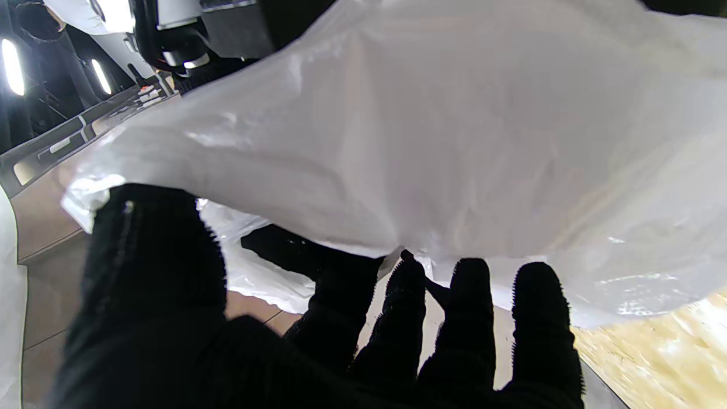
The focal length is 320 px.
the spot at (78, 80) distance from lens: 421 cm
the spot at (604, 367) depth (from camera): 43 cm
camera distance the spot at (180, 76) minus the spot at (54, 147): -71 cm
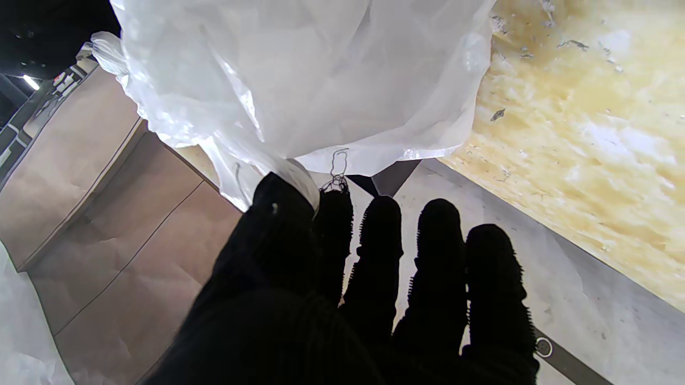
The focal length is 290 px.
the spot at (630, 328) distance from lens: 47 cm
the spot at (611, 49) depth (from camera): 18 cm
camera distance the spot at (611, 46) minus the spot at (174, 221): -49 cm
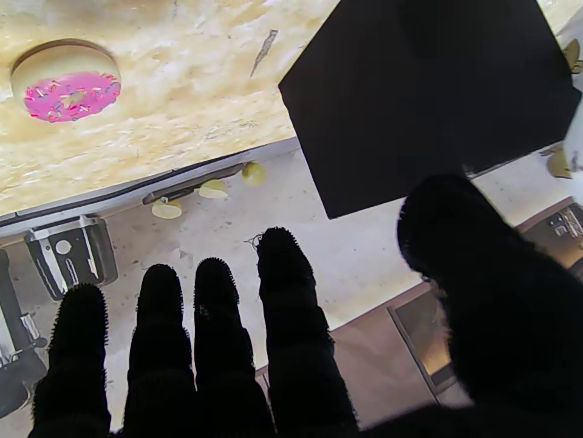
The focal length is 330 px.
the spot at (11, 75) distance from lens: 17 cm
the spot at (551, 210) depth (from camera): 83 cm
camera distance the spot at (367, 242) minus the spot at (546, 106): 35 cm
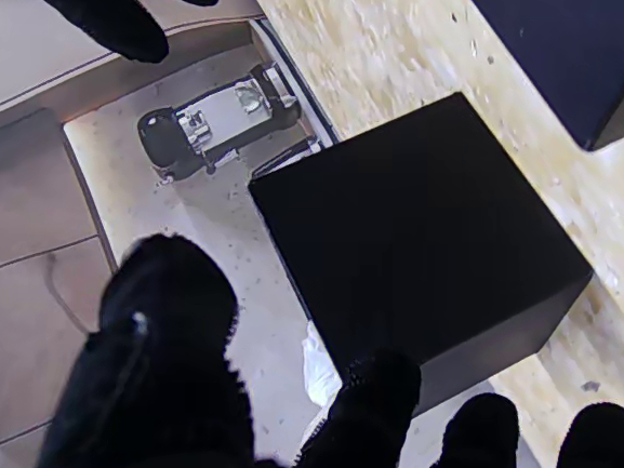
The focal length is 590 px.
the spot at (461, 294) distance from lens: 31 cm
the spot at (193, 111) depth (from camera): 88 cm
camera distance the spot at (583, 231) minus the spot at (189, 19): -67 cm
